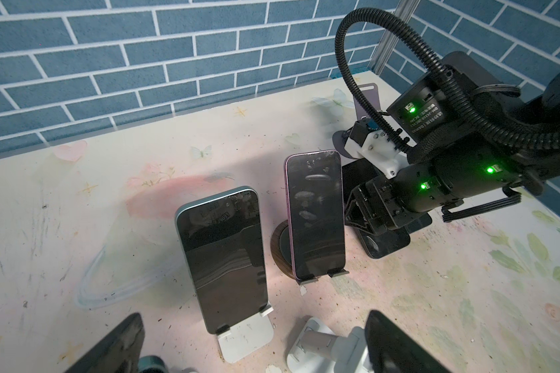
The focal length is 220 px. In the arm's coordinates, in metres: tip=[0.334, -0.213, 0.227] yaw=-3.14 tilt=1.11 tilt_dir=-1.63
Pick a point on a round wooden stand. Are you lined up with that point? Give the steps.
Round wooden stand: pixel (283, 246)
Spot straight below the gripper: (232, 347)
Offset right in the image ≈ 0.067 m
Offset up in the image ≈ 0.115 m
Image right, in the arm's axes = (cos(yaw), sin(yaw)) = (cos(-3.14), sin(-3.14)) = (-1.000, -0.002)
Image up, in the arm's axes = (-sin(yaw), cos(yaw)) = (0.002, -1.000)
Move = offset right × image right + offset up × image up = 0.067 × (-1.000, -0.002) + 0.115 × (0.002, -1.000) = (-0.067, -0.115) m
Goal = tip + move = (0.334, -0.213) + (-0.067, -0.115) = (0.267, -0.328) m
Length of the move = √((-0.067)² + (-0.115)²) = 0.133 m
Lined up (within 0.02 m)? 0.133 ≥ 0.02, so no
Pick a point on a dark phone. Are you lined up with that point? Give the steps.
Dark phone: pixel (388, 243)
Spot straight below the gripper: (232, 347)
Offset right in the image ≈ 0.242 m
Offset up in the image ≈ 0.129 m
Image right, in the arm's axes = (cos(yaw), sin(yaw)) = (cos(-3.14), sin(-3.14)) = (-1.000, -0.002)
Image up, in the arm's axes = (-sin(yaw), cos(yaw)) = (0.002, -1.000)
Move = offset right × image right + offset up × image up = 0.242 × (-1.000, -0.002) + 0.129 × (0.002, -1.000) = (-0.242, -0.129) m
Goal = tip + move = (0.334, -0.213) + (-0.242, -0.129) = (0.092, -0.342) m
Length of the move = √((-0.242)² + (-0.129)²) = 0.274 m
Lined up (within 0.02 m)? 0.274 ≥ 0.02, so no
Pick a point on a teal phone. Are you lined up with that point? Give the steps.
Teal phone: pixel (223, 260)
Spot straight below the gripper: (232, 347)
Offset right in the image ≈ -0.016 m
Offset up in the image ≈ 0.054 m
Image right, in the arm's axes = (cos(yaw), sin(yaw)) = (cos(-3.14), sin(-3.14)) = (-1.000, -0.002)
Image up, in the arm's axes = (-sin(yaw), cos(yaw)) = (0.002, -1.000)
Move = offset right × image right + offset up × image up = -0.016 × (-1.000, -0.002) + 0.054 × (0.002, -1.000) = (0.016, -0.054) m
Goal = tip + move = (0.334, -0.213) + (0.016, -0.054) = (0.350, -0.267) m
Length of the move = √(0.016² + (-0.054)²) = 0.056 m
Lined up (within 0.02 m)? 0.056 ≥ 0.02, so no
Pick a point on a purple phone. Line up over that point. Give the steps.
Purple phone: pixel (317, 212)
Spot straight below the gripper: (232, 347)
Offset right in the image ≈ 0.090 m
Offset up in the image ≈ 0.120 m
Image right, in the arm's axes = (cos(yaw), sin(yaw)) = (cos(-3.14), sin(-3.14)) = (-1.000, -0.002)
Image up, in the arm's axes = (-sin(yaw), cos(yaw)) = (0.002, -1.000)
Move = offset right × image right + offset up × image up = 0.090 × (-1.000, -0.002) + 0.120 × (0.002, -1.000) = (-0.090, -0.120) m
Goal = tip + move = (0.334, -0.213) + (-0.090, -0.120) = (0.244, -0.333) m
Length of the move = √((-0.090)² + (-0.120)²) = 0.150 m
Lined up to begin with (within 0.02 m)? 0.150 ≥ 0.02, so no
